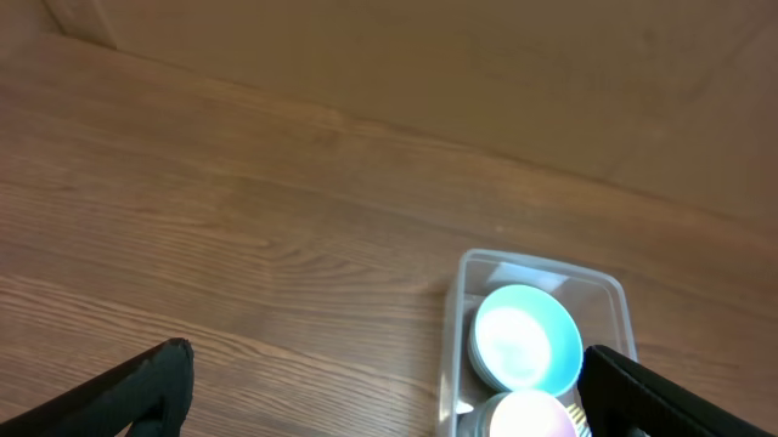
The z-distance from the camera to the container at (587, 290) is 45 centimetres.
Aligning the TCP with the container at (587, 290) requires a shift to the right.
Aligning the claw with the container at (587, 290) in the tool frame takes 22 centimetres to the right and 20 centimetres down.
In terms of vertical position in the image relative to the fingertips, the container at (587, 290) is further up.
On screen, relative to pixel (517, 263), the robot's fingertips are lower.
